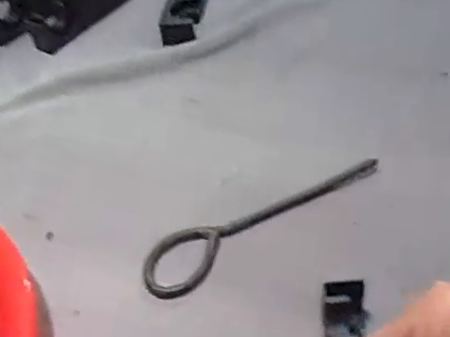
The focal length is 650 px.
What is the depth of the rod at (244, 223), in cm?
43.5
